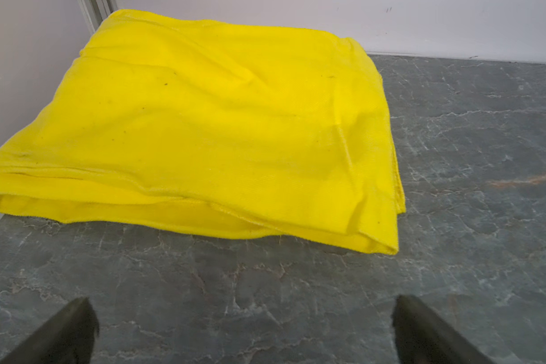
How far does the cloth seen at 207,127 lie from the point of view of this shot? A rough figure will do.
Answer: Maybe 27 centimetres.
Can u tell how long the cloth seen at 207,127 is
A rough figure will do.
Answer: Approximately 32 centimetres.
